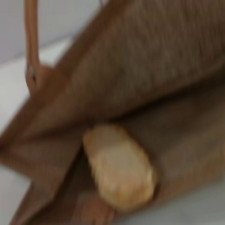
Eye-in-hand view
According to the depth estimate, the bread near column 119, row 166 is 12.0 inches from the camera.
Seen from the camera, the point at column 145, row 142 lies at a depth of 14.6 inches.
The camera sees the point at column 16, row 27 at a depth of 32.0 inches.
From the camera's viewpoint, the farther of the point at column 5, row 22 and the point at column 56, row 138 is the point at column 5, row 22.
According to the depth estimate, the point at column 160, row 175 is 12.5 inches from the camera.
